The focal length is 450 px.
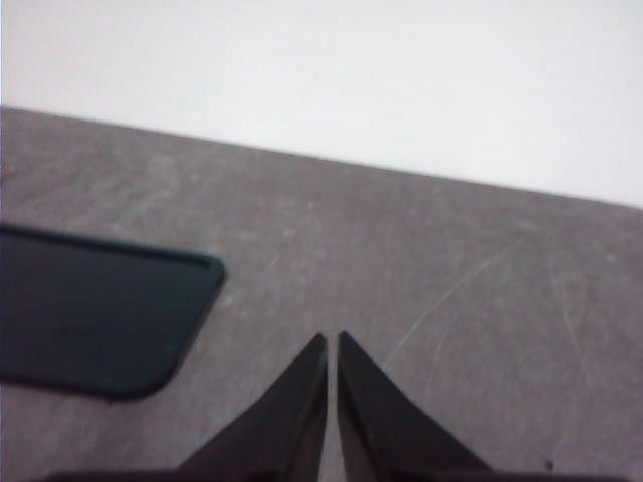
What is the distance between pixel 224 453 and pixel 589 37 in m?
0.741

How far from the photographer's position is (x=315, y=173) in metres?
0.660

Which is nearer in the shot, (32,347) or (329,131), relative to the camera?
(32,347)

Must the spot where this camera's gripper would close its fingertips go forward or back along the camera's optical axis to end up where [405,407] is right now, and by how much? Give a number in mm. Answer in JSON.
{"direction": "back", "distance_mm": 40}

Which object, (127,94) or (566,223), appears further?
(127,94)

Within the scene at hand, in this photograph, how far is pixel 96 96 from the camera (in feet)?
2.294

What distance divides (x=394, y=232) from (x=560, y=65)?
37.0 centimetres

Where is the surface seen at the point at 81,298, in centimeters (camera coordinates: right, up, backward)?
(-18.1, -4.3, -33.4)

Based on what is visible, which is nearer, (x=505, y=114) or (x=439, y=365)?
(x=439, y=365)

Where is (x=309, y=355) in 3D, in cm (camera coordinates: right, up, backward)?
(-0.5, -2.7, -10.6)

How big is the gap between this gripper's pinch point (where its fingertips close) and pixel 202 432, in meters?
0.168

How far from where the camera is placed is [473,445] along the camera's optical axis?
274 millimetres

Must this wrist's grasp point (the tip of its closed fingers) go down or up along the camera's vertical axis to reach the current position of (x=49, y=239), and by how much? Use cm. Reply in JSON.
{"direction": "up", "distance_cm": 3.0}

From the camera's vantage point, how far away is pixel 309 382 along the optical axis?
0.306 feet

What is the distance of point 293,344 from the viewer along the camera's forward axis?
32.8 centimetres

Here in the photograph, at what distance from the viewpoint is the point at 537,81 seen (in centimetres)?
65.7

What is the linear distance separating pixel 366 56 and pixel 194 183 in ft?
1.010

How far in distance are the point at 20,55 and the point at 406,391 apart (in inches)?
29.13

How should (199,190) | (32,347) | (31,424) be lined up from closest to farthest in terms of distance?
(31,424), (32,347), (199,190)

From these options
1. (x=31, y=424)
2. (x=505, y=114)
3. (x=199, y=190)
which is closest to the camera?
(x=31, y=424)

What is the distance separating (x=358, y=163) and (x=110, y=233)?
0.410 m

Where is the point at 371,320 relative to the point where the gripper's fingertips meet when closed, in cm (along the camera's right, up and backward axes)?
(3.3, -3.6, -24.3)

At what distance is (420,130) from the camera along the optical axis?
696 mm

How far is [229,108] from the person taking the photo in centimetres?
69.6

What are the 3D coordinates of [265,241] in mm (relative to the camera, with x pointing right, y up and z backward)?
(-64, -2, -456)

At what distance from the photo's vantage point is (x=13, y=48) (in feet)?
2.208

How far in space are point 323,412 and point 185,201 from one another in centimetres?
43.9
